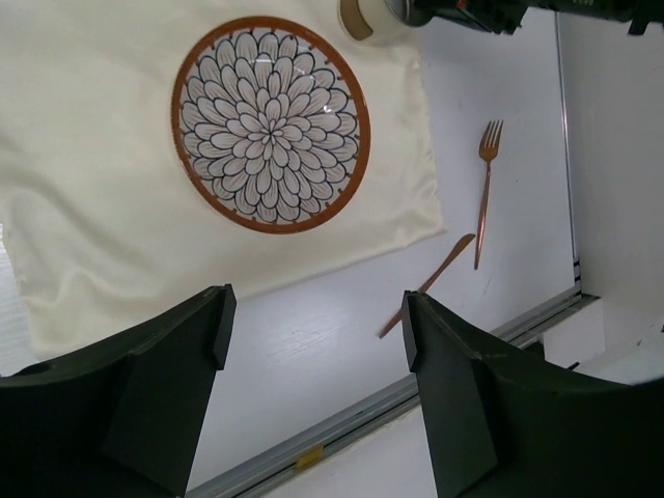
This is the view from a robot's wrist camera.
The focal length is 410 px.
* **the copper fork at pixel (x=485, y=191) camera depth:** 59 cm.
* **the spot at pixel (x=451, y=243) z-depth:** 57 cm.
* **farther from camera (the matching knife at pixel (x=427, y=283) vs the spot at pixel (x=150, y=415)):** The matching knife at pixel (x=427, y=283).
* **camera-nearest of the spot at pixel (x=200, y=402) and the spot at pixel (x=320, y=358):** The spot at pixel (x=200, y=402).
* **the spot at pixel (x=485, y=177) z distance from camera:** 59 cm.
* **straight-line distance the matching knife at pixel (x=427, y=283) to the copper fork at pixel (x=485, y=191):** 16 cm.
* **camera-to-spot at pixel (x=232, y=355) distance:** 42 cm.
